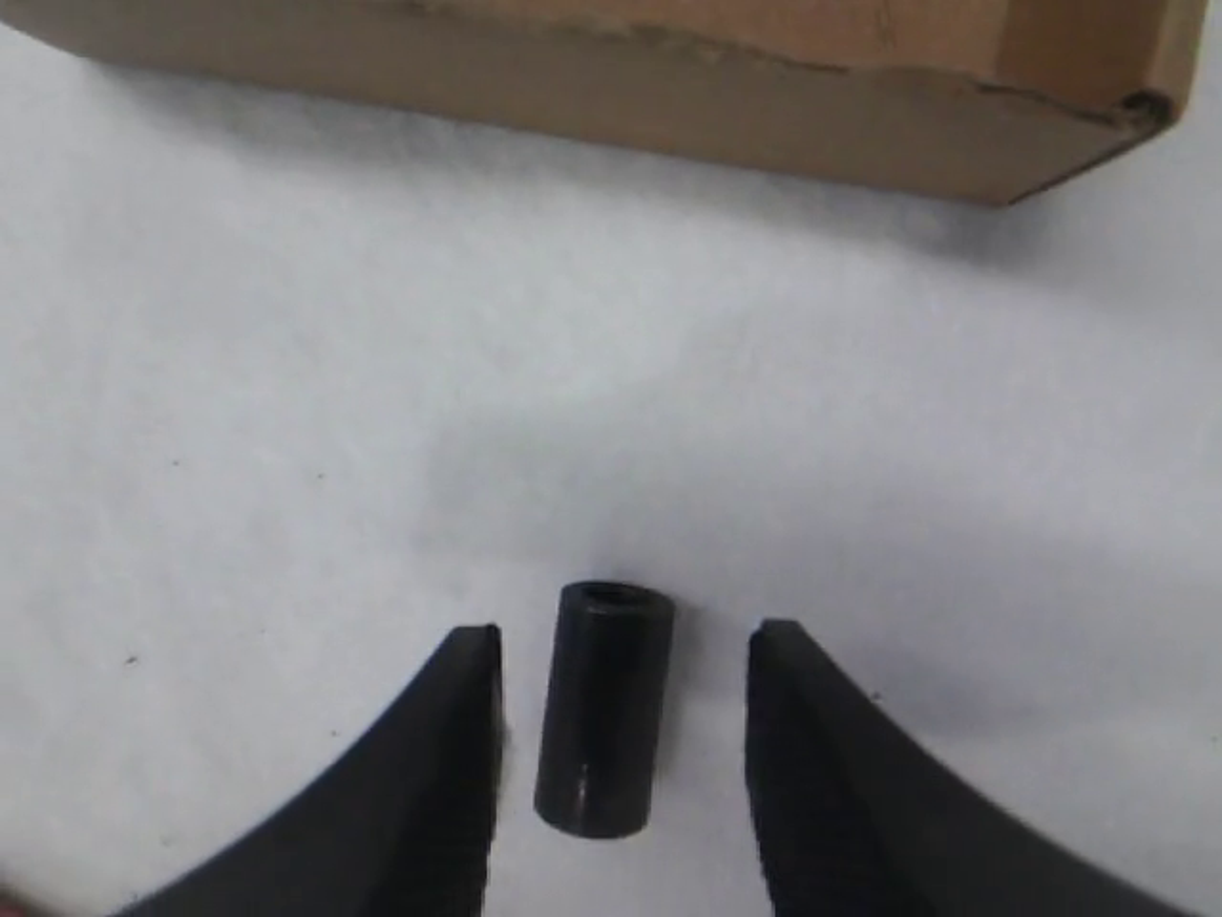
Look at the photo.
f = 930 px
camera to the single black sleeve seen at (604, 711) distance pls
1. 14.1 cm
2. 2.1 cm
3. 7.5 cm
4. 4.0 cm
1.
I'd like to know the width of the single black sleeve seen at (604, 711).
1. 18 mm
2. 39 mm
1.
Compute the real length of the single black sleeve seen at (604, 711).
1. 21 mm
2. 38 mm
2.
